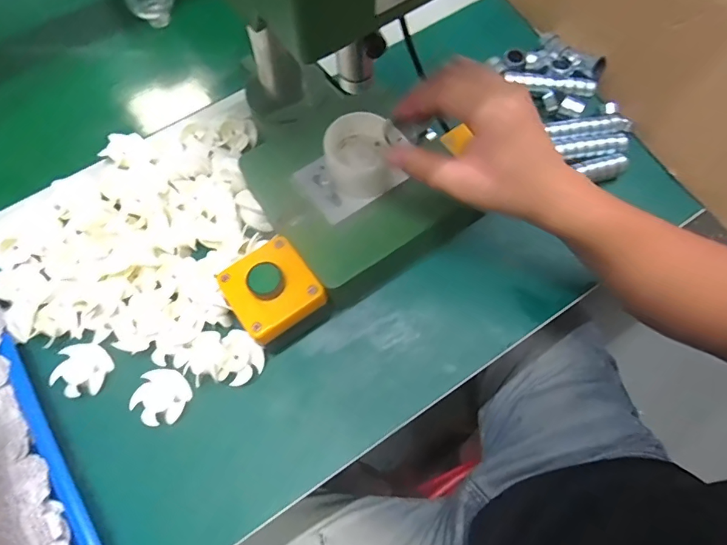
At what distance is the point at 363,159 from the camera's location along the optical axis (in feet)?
1.182

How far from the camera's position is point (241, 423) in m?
0.381

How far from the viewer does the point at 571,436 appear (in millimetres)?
492

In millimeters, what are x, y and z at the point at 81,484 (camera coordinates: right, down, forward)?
(-215, 161, 346)

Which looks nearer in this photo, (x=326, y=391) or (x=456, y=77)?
(x=456, y=77)

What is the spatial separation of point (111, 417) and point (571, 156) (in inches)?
18.87

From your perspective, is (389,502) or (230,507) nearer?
(230,507)

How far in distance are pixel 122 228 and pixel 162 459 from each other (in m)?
0.200

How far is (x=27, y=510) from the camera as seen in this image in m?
0.331

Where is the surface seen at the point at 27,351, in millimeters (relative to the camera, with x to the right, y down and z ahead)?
(-283, 67, 383)

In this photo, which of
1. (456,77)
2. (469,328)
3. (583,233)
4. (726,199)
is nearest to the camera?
(456,77)

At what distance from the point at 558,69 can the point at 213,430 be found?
0.485m

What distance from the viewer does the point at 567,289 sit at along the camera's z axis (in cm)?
41.8

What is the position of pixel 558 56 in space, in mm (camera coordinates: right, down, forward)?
(207, -229, 484)

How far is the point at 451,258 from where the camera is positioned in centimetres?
42.4

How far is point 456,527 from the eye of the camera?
1.572ft

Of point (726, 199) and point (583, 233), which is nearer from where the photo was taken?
point (583, 233)

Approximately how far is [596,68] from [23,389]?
0.609m

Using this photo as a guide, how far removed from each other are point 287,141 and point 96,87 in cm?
58.0

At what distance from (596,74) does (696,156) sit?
5.12 inches

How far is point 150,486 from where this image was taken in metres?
0.358

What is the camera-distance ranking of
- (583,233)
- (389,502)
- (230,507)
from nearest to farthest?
(583,233) < (230,507) < (389,502)

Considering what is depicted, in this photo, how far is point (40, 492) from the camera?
0.334 m
